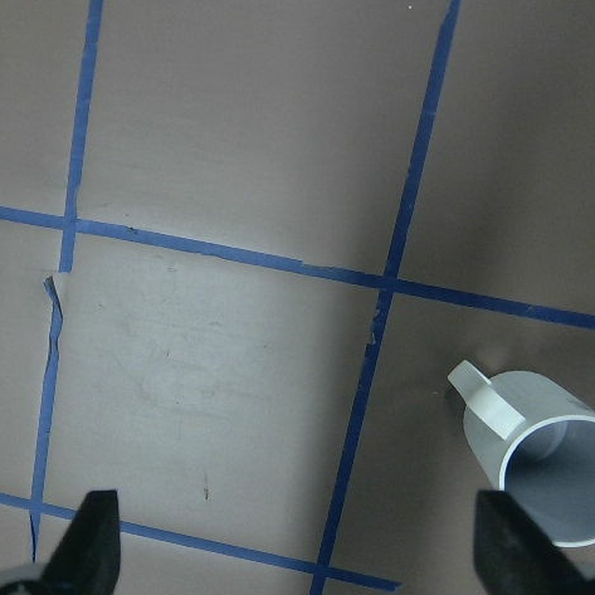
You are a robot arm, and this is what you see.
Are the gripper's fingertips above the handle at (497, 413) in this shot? No.
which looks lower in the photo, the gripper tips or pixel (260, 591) In the photo, pixel (260, 591) appears lower than the gripper tips.
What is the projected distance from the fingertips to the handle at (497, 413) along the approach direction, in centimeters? The handle at (497, 413): 18.9 centimeters.
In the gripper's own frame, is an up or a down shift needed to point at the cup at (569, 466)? It's down.
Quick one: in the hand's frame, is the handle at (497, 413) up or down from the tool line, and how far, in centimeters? It's 3.5 centimeters down.
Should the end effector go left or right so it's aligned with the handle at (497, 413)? Right for the handle at (497, 413).
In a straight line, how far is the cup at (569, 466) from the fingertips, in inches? 13.0 inches away.
